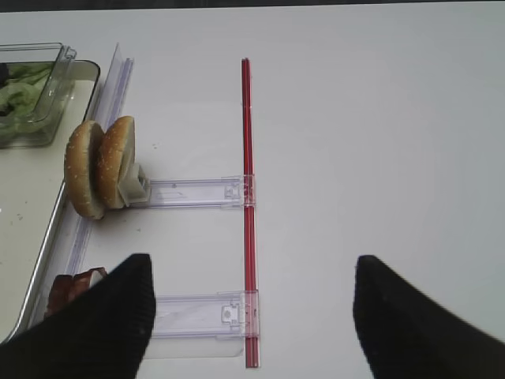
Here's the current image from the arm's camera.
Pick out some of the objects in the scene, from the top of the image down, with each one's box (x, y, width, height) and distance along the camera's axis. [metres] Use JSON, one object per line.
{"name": "clear plastic container", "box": [0, 43, 77, 105], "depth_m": 0.477}
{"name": "clear plastic holder", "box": [93, 43, 40, 86], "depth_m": 0.507}
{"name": "red strip", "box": [241, 58, 18, 310], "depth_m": 0.319}
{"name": "metal tray", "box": [0, 61, 100, 279], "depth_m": 0.411}
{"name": "green lettuce", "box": [0, 63, 51, 54], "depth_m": 0.461}
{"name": "clear plastic holder", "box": [131, 175, 124, 33], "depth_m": 0.409}
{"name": "clear plastic holder", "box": [152, 291, 107, 48], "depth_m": 0.333}

